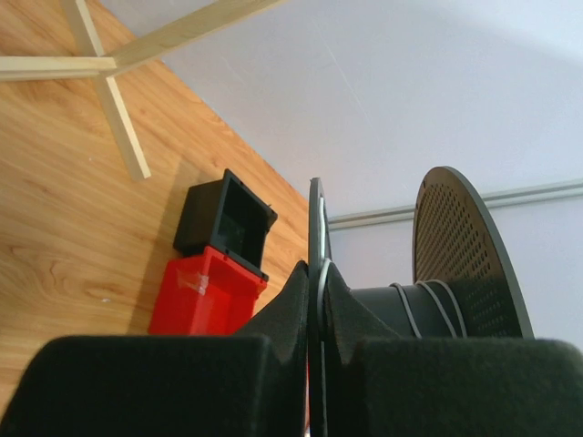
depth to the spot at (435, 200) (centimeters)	19.6
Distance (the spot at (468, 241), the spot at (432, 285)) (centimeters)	4.2
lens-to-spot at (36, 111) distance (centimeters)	42.8
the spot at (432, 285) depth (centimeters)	19.2
